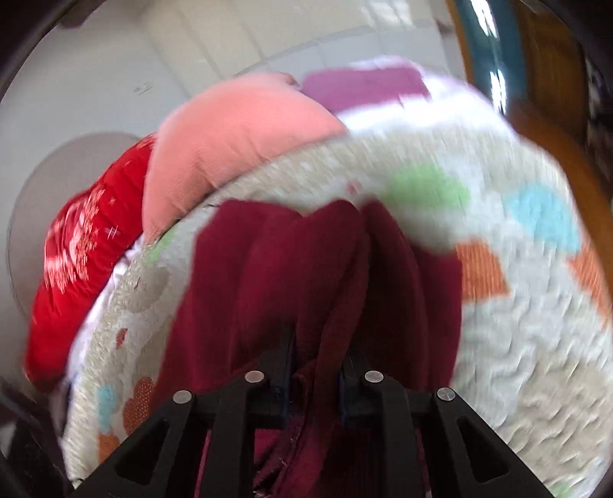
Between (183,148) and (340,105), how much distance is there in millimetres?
326

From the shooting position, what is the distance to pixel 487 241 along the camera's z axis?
5.80 inches

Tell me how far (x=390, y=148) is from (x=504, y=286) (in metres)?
0.23

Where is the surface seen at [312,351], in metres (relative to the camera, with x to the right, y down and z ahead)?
(0.002, 0.033, 0.093)

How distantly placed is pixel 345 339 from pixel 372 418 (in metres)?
0.03

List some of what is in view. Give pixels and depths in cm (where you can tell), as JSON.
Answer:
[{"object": "pink pillow", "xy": [238, 130], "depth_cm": 30.1}, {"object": "red pillow", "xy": [77, 245]}]

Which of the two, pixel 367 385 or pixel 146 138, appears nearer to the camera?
pixel 367 385

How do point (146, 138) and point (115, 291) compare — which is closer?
point (115, 291)

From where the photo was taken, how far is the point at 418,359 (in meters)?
0.11

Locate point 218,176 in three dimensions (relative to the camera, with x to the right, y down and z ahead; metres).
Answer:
(-0.147, -0.158, 0.349)

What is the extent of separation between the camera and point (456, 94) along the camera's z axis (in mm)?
312

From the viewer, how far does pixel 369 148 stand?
0.933 ft

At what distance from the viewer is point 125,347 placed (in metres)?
0.27

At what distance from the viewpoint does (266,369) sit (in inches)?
3.06

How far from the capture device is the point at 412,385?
10.2cm

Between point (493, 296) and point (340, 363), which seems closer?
point (340, 363)

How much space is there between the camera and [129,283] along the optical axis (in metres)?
0.37

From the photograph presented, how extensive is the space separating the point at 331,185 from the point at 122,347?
15.27 inches
